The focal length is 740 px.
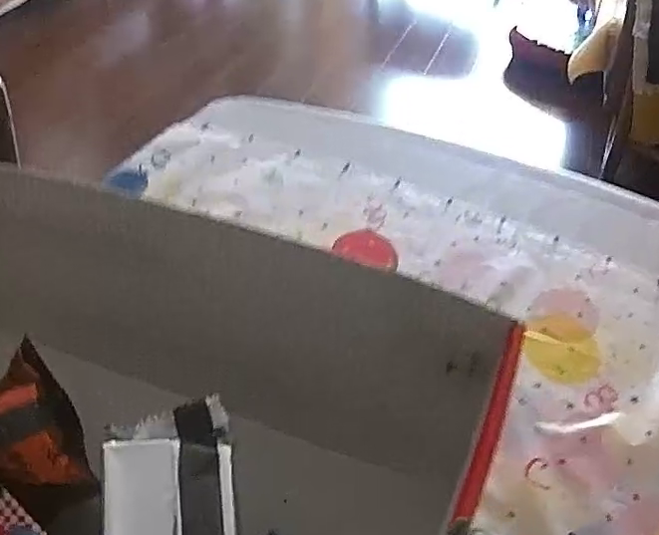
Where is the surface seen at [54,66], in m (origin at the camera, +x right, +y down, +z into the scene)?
(-0.890, -0.703, 2.333)

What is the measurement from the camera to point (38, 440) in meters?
0.26

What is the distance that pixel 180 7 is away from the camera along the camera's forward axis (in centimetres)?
279.0

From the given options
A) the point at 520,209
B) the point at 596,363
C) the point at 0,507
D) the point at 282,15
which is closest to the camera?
the point at 0,507

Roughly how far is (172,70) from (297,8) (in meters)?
0.73

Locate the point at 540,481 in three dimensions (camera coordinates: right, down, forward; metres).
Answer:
(0.103, 0.096, 0.332)

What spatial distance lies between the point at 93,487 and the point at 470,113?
83.48 inches

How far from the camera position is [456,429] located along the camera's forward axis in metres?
0.29

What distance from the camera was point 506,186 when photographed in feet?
1.71

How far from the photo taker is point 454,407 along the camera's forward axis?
28.8 cm

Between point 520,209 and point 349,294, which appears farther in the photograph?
point 520,209

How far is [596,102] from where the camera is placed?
2.21 m

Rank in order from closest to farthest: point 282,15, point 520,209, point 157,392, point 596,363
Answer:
point 157,392
point 596,363
point 520,209
point 282,15

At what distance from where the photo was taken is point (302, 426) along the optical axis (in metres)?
0.33

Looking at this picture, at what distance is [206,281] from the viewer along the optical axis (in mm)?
300

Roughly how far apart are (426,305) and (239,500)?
0.12 m

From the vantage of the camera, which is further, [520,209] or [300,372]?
[520,209]

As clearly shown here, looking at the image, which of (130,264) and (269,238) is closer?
(269,238)

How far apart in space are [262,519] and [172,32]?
99.80 inches

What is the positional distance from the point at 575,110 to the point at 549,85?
4.97 inches

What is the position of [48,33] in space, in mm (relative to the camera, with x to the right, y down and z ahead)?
(-999, -905, 2553)

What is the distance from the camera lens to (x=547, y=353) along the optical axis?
39.8 centimetres

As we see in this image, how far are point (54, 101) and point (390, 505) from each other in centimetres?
211.0
